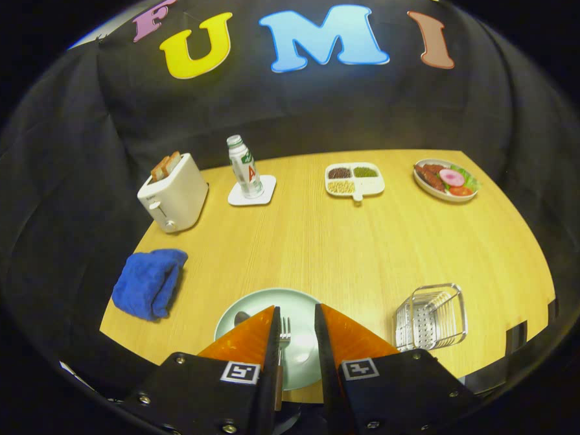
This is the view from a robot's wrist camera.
Which one is closer up, point column 334, row 373 or point column 306, row 156? Point column 334, row 373.
How much farther from the camera is point column 300, row 221 than point column 359, row 316 in centimeters? A rough figure will do. ~17 cm.
What's the distance to point column 221, row 158 from the camera position in centimeters? A rough figure will do. ~65 cm.
What's the depth of point column 407, row 236 in this frame in centimeters? A rough figure will do. ~34 cm.
What is the depth value of point column 373, row 244 in centimeters? A rough figure will do. ~35 cm.
Can you estimate how far point column 373, row 244 is from point column 221, row 158 in centimeters? A rough figure will do. ~55 cm.
